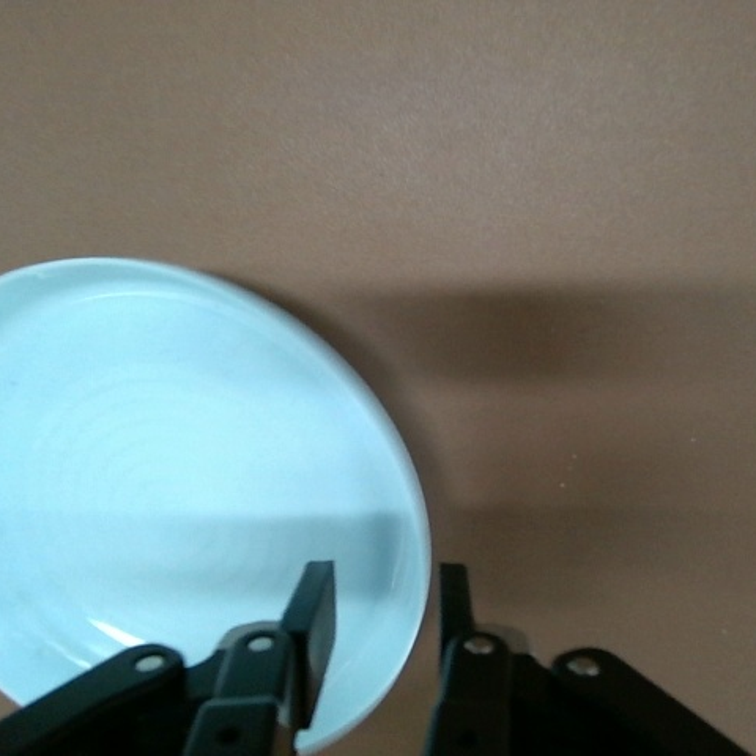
* **distance, fingertips to the light-blue plate at (x=156, y=459):** 8.7 centimetres
